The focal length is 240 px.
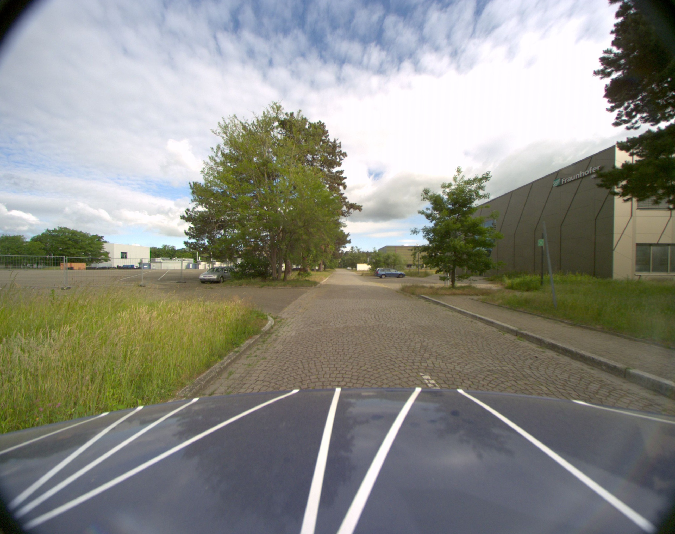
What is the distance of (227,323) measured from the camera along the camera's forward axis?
513 centimetres

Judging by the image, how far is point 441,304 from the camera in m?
10.1

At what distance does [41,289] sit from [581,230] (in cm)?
3864

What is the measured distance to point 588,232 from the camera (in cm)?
1836

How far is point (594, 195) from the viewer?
18.0m

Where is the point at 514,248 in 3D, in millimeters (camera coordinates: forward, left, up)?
(26232, -19437, 2292)

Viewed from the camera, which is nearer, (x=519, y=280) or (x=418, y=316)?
(x=418, y=316)

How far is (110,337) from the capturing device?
320 centimetres

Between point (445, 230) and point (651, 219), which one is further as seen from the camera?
point (651, 219)

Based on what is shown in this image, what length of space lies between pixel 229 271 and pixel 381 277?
72.1ft

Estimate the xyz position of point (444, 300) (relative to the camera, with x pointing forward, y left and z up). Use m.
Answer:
(11.34, -5.06, -1.48)

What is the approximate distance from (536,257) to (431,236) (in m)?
16.4

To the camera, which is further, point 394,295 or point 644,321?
point 394,295

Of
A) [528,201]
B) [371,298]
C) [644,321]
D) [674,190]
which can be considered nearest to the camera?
[644,321]

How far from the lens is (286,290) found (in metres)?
16.8

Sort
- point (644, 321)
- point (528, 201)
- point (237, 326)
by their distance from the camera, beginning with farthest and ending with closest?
point (528, 201) > point (644, 321) > point (237, 326)

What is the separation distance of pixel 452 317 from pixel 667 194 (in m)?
7.03

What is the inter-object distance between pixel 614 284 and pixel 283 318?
20.6m

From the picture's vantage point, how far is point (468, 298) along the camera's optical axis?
39.0ft

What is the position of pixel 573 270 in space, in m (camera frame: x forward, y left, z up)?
(19.59, -19.37, -0.09)

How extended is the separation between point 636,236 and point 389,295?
1835 centimetres

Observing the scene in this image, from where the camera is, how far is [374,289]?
17.8m

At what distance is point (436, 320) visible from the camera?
763cm
